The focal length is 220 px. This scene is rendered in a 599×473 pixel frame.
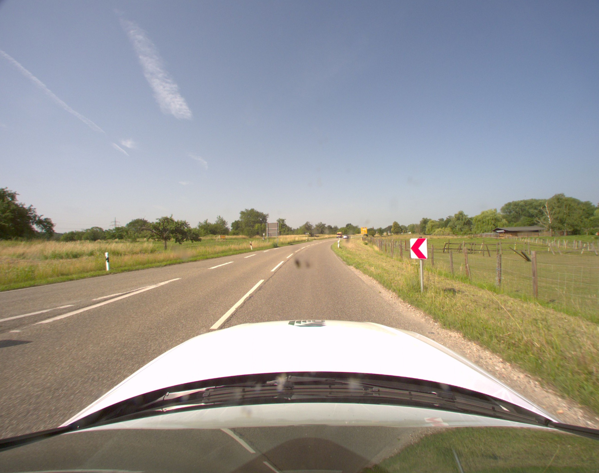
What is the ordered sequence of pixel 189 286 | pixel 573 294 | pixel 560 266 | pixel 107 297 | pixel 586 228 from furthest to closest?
1. pixel 586 228
2. pixel 560 266
3. pixel 573 294
4. pixel 189 286
5. pixel 107 297

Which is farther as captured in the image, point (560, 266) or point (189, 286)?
point (560, 266)

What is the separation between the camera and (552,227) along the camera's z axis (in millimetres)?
73439

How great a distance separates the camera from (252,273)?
9.35 m

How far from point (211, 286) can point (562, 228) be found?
111660mm

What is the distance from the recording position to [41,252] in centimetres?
1999

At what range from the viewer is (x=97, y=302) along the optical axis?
18.0ft

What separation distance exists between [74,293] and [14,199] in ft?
135

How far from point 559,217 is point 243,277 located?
345ft

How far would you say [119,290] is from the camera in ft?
22.3

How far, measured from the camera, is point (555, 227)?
2893 inches

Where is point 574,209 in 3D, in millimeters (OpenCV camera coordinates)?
(86294, -8102, 71307)

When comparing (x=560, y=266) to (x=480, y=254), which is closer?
(x=560, y=266)

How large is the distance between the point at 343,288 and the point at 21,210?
45.7m

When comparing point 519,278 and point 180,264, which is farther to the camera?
point 180,264

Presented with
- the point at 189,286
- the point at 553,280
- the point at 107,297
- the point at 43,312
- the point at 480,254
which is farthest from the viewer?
the point at 480,254

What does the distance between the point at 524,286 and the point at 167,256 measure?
20.6 meters

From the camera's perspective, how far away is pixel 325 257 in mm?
15828

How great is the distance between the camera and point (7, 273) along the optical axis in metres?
9.49

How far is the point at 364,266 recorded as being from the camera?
31.9 ft

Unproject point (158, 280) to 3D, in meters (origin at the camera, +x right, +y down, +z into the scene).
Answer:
(-5.35, 1.63, 8.24)

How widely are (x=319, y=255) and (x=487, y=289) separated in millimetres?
11076

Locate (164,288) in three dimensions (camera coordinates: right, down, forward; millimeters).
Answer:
(-4249, 1596, 6827)
